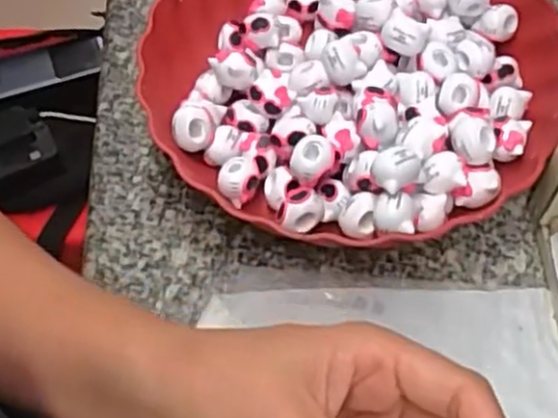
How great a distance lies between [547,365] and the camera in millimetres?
365

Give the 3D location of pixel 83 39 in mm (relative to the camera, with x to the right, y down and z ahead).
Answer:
(-205, -180, 778)

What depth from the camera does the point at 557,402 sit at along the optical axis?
356 millimetres

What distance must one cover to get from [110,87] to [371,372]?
0.309 m

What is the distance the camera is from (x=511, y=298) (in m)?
0.382

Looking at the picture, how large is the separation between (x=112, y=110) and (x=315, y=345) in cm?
27.8

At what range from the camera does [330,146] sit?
39.2cm

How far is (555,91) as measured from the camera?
40.8cm

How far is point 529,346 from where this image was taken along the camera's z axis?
37.1 centimetres

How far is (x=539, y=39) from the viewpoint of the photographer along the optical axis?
0.435 m

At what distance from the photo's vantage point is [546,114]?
0.413 m

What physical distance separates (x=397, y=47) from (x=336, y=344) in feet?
0.770

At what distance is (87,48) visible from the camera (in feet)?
2.543

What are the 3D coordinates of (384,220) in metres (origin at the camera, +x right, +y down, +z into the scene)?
(0.052, 0.005, 0.357)

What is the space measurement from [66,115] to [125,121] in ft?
1.057

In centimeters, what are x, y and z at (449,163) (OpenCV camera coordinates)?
(8.9, -2.4, 37.6)
